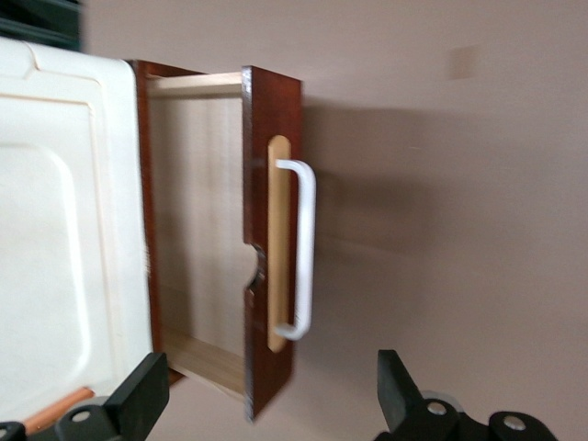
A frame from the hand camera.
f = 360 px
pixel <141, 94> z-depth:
0.31m
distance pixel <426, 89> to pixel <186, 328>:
0.40m
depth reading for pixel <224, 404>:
0.67m
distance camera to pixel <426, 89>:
0.37m
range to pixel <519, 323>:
0.37m
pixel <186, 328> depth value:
0.46m
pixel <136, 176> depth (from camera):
0.33m
